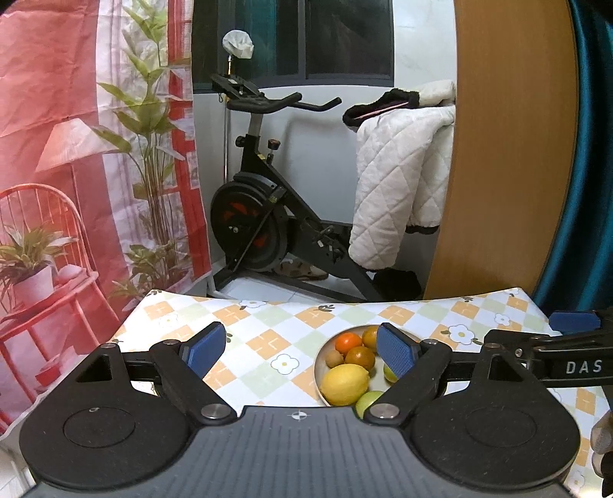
Input: Tell me the distance between the white quilted cover @ (394, 184) and the wooden panel @ (509, 153). I need it in mm. Leave out the unit.
Output: 346
Input: Who is nearer to the camera, the white quilted cover @ (394, 184) or the wooden panel @ (509, 153)?
Output: wooden panel
Input: Say which is nearer to the lens: the spot at pixel (236, 357) or the exercise bike @ (264, 215).
Output: spot at pixel (236, 357)
Input: Could you estimate how far the printed red backdrop @ (76, 153) is from the camera? I need it in mm. Leave out the unit.
Output: 583
